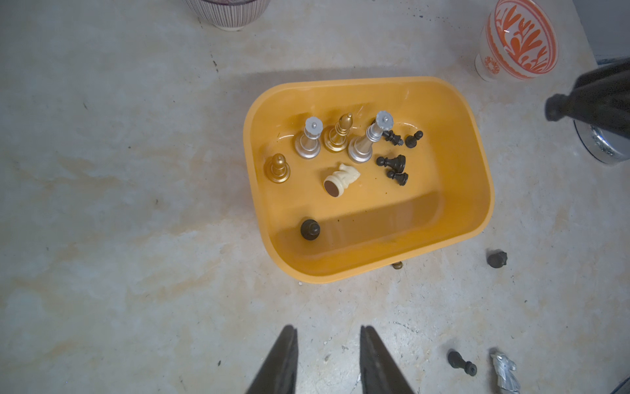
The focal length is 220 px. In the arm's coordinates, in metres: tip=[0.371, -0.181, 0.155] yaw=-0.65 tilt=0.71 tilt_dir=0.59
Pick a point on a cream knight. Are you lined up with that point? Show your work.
Cream knight: at (343, 178)
Spot straight below the gripper: (284, 285)
Gap right in the image ~ 0.060 m
Gap up in the image ~ 0.107 m
Image right, in the arm's axes = (cos(yaw), sin(yaw)) = (cos(-0.65), sin(-0.65)) = (0.796, -0.605)
Image up, in the arm's axes = (-sin(yaw), cos(yaw)) = (0.605, 0.796)
Move = gap right * image right + gap up * image up = 0.060 * (0.796, -0.605) + 0.107 * (0.605, 0.796) = (0.112, 0.049) m
Goal = tip + move = (0.371, -0.181) + (0.112, 0.049) = (0.483, -0.132) m
Length of the move = sqrt(0.112**2 + 0.049**2) = 0.122 m
Lined up (within 0.02 m)? 0.122 >= 0.02, so no
